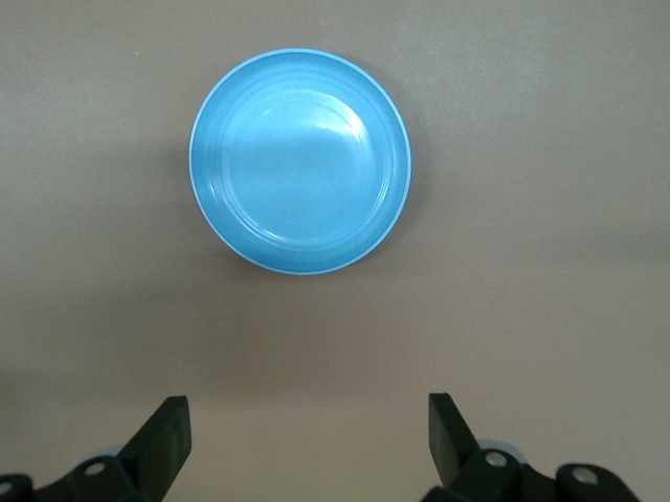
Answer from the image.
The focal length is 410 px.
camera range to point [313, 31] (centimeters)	34.5
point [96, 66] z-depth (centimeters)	36.3
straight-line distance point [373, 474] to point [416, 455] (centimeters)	5.9
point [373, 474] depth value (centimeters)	49.3
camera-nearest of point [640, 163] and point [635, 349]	point [640, 163]
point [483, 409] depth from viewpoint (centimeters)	45.5
